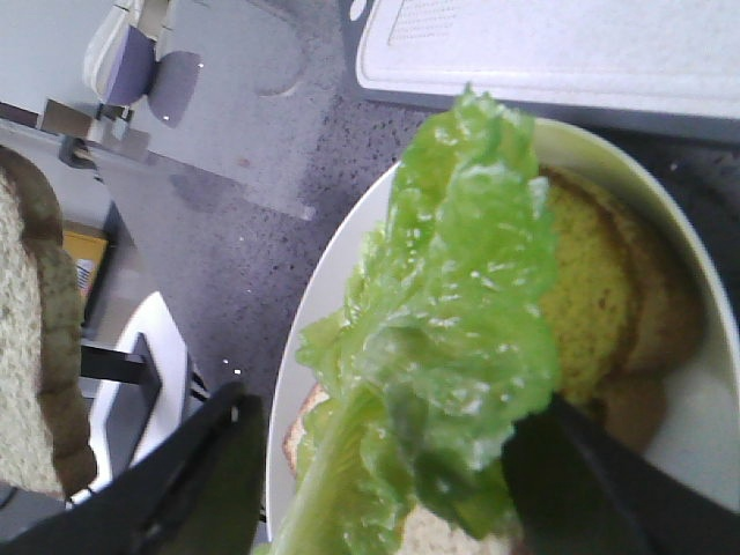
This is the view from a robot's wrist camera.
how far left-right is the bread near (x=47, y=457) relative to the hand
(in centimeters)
12.4 centimetres left to line up with the bread near (x=47, y=457).
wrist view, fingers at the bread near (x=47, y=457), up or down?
Move down in the image.
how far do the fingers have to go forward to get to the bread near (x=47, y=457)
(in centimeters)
I'd say 7.9 centimetres.
